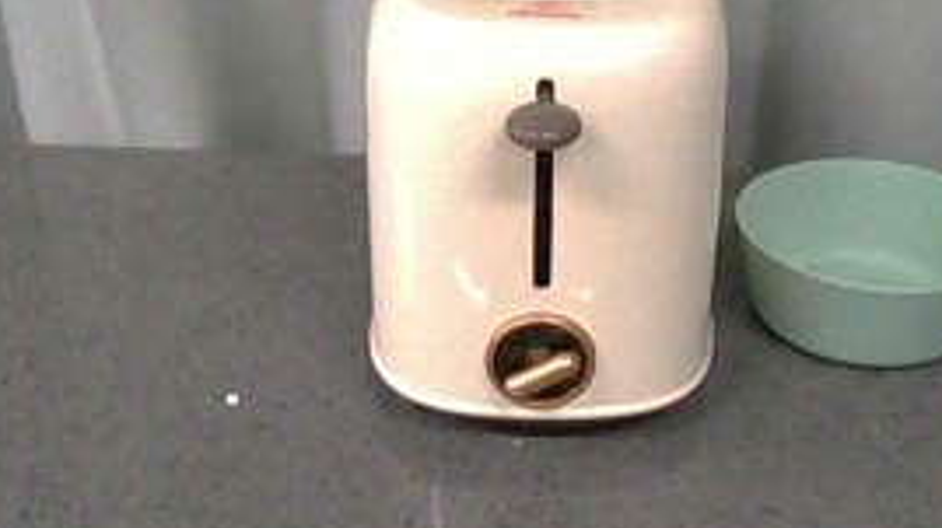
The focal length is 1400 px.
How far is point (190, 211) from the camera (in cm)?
70.6
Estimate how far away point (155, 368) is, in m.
0.58
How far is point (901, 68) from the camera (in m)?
0.71
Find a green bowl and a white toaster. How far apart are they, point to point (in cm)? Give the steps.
Green bowl: pixel (877, 257), depth ≈ 65.5 cm
White toaster: pixel (551, 110), depth ≈ 43.8 cm
Difference across the image ≈ 15.8 cm
Depth difference = 65.5 - 43.8 = 21.7 cm
Straight-line distance = √(difference across the image² + depth difference²) = √(15.8² + 21.7²) = 26.8 cm
